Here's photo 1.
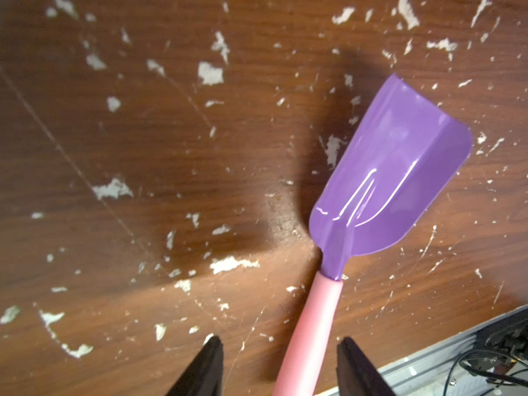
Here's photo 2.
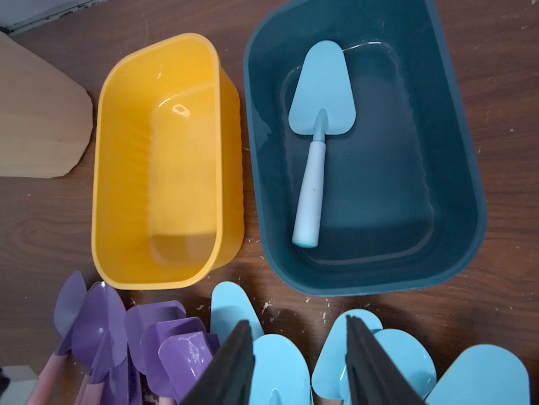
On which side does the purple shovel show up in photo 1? Right.
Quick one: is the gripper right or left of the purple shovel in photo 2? Right.
